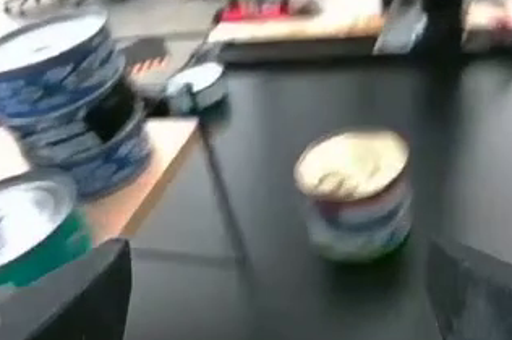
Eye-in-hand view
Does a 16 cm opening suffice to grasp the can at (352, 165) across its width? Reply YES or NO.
YES
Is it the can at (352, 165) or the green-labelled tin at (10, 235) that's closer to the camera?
Weighing the can at (352, 165) against the green-labelled tin at (10, 235) for camera distance, the nearer is the green-labelled tin.
